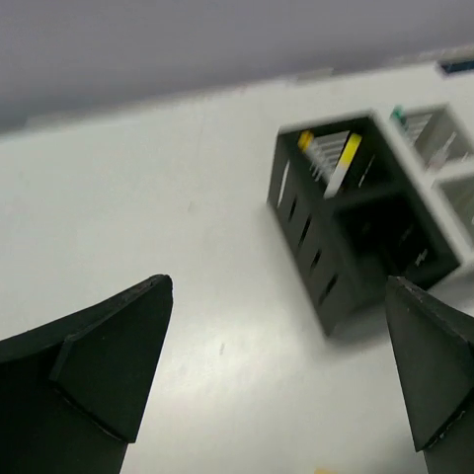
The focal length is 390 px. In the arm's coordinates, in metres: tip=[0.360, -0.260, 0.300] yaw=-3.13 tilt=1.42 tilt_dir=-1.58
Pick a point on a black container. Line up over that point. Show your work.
Black container: at (360, 236)
Going straight down, the gripper lands at: (240, 396)
Offset right in the picture ≈ 0.117 m
Offset up in the picture ≈ 0.160 m
Picture right, in the arm's axes = (cos(yaw), sin(yaw)) = (cos(-3.13), sin(-3.13)) = (-1.000, -0.012)
Picture up, in the arm's axes = (-sin(yaw), cos(yaw)) = (0.012, -1.000)
Move = offset right × picture right + offset up × picture up = 0.117 × (-1.000, -0.012) + 0.160 × (0.012, -1.000) = (-0.115, -0.161) m
New position = tip + move = (0.360, -0.260) + (-0.115, -0.161) = (0.245, -0.421) m
Distance to move = √((-0.115)² + (-0.161)²) = 0.198 m
Lined up to begin with (within 0.02 m)? 0.198 ≥ 0.02, so no
